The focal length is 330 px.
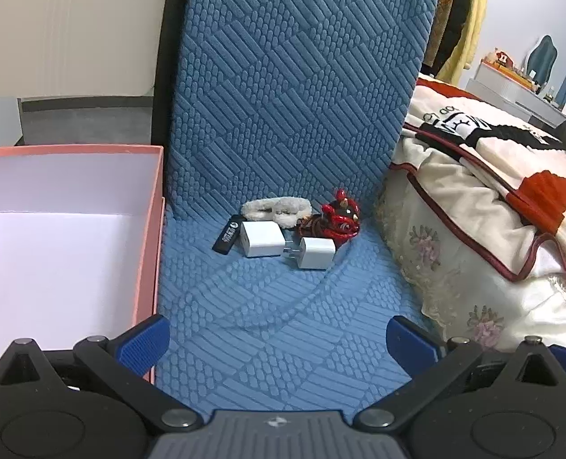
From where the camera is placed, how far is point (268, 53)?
0.402 meters

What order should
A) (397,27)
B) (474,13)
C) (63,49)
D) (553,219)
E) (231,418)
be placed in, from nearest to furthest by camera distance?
(231,418) → (63,49) → (553,219) → (397,27) → (474,13)

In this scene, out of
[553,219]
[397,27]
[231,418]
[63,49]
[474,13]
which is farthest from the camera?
[474,13]

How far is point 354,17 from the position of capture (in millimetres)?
393

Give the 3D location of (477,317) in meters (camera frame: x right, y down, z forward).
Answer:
(0.244, 0.107, 0.365)

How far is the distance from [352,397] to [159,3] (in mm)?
508

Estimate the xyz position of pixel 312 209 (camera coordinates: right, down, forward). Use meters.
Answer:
(0.048, -0.033, 0.563)

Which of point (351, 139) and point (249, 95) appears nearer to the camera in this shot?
point (249, 95)

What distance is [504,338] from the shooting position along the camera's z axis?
30.9 cm

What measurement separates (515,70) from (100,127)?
2.930 metres

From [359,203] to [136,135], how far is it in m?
1.350

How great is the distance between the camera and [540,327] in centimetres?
28.2

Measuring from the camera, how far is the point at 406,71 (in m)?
0.447

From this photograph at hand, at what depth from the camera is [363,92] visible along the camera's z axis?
1.516 ft

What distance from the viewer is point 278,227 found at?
483 mm

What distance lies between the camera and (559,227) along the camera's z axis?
13.76 inches

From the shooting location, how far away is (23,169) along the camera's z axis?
14.72 inches

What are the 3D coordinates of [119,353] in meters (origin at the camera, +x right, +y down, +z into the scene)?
(-0.053, 0.039, 0.095)

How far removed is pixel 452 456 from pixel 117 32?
0.473 m

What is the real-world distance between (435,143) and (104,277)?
521 millimetres

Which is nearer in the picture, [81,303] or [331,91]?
[81,303]

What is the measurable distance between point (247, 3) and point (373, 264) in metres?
0.415

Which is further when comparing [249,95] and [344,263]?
[344,263]
